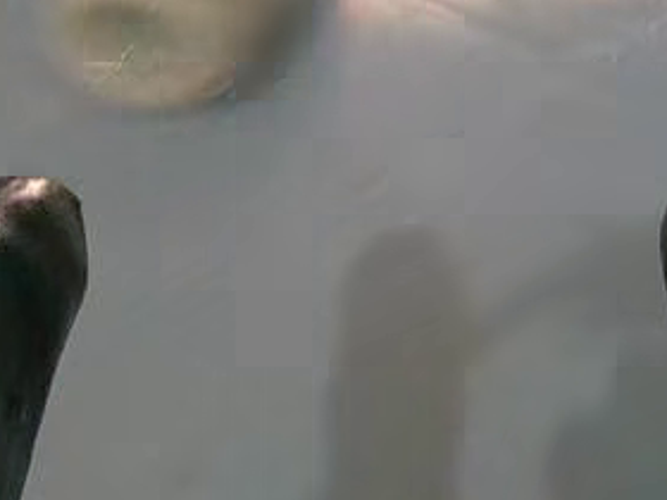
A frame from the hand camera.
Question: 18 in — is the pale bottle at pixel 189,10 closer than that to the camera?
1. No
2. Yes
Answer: 2.

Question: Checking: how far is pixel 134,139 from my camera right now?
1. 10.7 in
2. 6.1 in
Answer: 1.

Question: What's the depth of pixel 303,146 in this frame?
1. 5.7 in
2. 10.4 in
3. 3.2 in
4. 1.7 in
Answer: 2.

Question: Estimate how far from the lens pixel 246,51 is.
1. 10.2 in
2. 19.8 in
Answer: 1.

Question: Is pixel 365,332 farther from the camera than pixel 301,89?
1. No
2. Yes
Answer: 1.

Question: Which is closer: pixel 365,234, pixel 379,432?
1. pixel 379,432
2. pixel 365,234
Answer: 1.

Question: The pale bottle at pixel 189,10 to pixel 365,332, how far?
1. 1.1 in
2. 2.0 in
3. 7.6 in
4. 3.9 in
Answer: 4.

